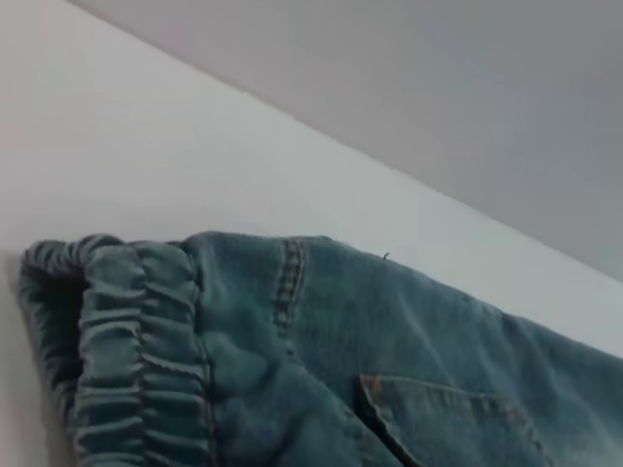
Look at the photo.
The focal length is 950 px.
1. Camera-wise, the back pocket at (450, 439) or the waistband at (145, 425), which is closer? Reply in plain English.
For the back pocket at (450, 439) versus the waistband at (145, 425), closer to the camera is the waistband.
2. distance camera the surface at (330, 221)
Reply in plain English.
Relative to the camera, the surface at (330, 221) sits at a depth of 43.9 centimetres.
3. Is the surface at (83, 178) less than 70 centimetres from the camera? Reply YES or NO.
YES
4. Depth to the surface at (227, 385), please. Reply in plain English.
In camera coordinates, the surface at (227, 385) has a depth of 27.6 centimetres.
